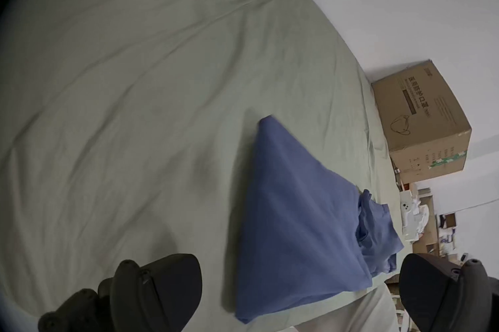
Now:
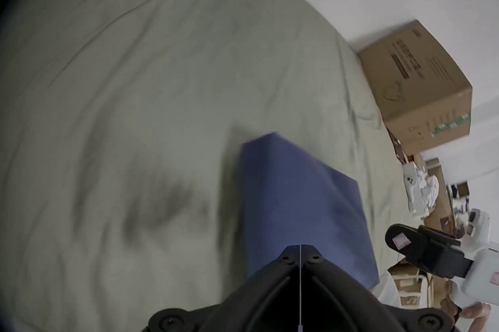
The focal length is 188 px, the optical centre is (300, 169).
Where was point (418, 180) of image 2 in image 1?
[412, 207]
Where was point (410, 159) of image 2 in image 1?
[406, 187]
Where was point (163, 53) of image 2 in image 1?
[258, 72]
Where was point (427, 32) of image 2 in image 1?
[438, 73]
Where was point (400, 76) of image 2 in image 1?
[409, 111]
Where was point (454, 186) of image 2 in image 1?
[442, 216]
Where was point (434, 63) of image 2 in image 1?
[440, 103]
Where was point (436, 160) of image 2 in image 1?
[428, 190]
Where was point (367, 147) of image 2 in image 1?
[378, 174]
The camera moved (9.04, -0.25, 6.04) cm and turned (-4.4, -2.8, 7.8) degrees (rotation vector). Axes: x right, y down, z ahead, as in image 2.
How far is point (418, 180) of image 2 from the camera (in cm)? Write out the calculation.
Match in image 1: (412, 207)
Lens distortion: too large to triangulate
Depth ≈ 82.1 cm
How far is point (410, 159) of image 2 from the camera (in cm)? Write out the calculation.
Match in image 1: (406, 187)
Lens distortion: too large to triangulate
Depth ≈ 121.5 cm
